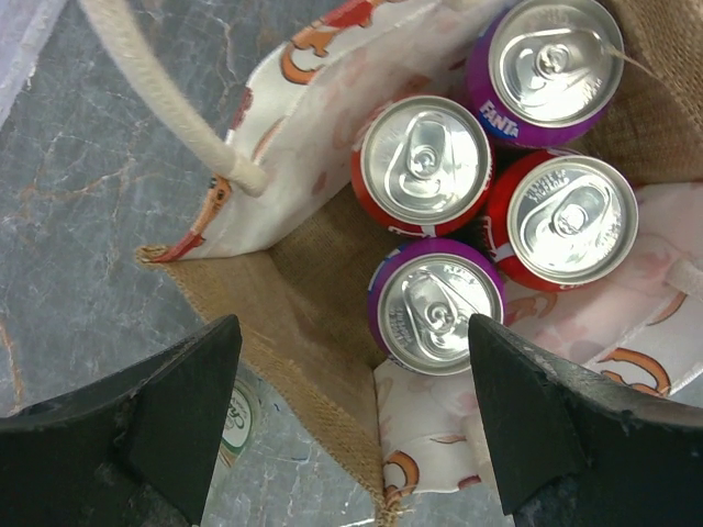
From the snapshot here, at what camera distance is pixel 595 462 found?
0.07 meters

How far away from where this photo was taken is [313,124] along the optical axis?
197 millimetres

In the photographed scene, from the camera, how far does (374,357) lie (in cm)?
29.6

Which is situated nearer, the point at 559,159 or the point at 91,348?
the point at 559,159

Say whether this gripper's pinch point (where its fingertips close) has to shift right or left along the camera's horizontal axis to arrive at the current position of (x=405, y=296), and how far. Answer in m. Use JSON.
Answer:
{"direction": "right", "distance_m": 0.023}

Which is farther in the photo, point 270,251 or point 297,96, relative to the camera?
point 270,251

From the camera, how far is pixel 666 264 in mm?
180

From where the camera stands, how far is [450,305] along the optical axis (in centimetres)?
18.0

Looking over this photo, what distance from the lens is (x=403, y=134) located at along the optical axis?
0.18m

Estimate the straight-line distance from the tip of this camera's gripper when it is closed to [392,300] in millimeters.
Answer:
40

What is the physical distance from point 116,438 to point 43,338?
318 mm

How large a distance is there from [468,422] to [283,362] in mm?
79

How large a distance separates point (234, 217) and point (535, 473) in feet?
0.45

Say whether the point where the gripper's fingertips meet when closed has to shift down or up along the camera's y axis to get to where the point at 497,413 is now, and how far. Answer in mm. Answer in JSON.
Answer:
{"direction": "down", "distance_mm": 22}

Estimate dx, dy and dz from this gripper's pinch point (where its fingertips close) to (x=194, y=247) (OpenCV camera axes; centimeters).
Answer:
(-5.8, -2.5, 0.8)

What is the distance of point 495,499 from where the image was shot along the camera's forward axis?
12.09 inches

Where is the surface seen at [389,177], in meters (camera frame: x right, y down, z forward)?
(0.013, -0.036, 0.180)

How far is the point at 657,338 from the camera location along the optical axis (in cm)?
17.0

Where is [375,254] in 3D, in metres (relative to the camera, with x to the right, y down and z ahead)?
(0.012, -0.006, 0.293)

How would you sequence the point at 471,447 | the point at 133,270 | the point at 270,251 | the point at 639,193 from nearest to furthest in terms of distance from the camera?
the point at 471,447 < the point at 639,193 < the point at 270,251 < the point at 133,270

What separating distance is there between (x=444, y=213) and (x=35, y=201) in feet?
0.99

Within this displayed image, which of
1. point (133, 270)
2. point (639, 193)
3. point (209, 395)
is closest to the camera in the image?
point (209, 395)

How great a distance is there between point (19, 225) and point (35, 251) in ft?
0.07

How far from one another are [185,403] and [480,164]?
0.464 feet

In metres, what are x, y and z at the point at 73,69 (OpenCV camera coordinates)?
(-0.201, -0.136, 0.299)

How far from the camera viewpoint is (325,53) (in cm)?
16.3

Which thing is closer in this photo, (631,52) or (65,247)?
(631,52)
